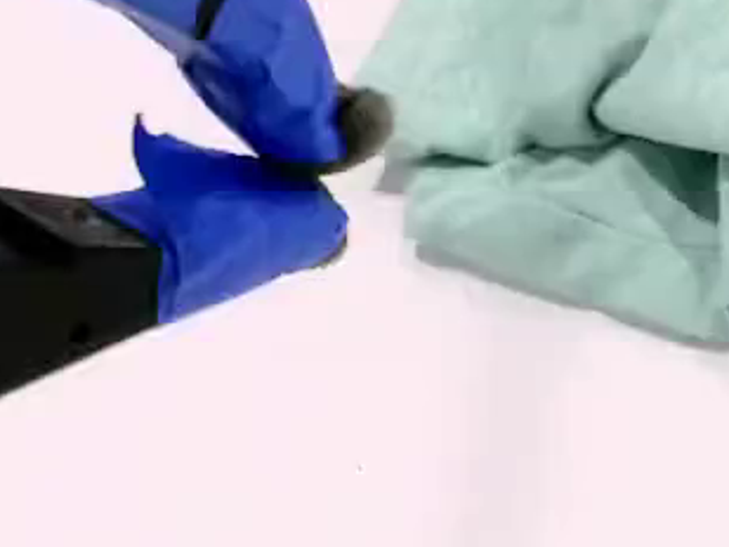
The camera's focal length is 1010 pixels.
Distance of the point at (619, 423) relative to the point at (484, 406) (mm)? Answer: 30 millimeters
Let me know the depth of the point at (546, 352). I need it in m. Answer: 0.216 meters
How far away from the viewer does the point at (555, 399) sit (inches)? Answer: 8.3 inches
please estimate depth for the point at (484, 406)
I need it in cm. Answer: 21.9 centimeters
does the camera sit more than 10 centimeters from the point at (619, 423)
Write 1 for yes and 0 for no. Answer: 1
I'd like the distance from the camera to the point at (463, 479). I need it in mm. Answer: 213 millimeters
